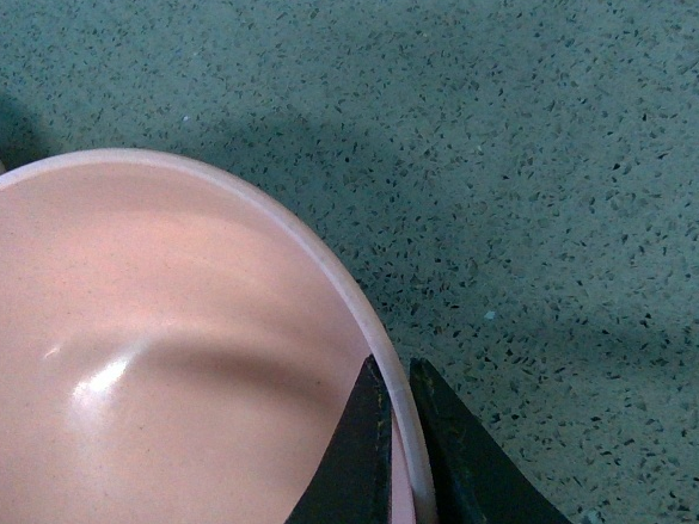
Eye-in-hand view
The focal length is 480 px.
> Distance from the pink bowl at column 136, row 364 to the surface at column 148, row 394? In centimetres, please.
0.9 cm
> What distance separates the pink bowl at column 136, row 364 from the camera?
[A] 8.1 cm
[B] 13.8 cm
B
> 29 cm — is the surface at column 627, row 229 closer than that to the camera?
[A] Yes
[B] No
A
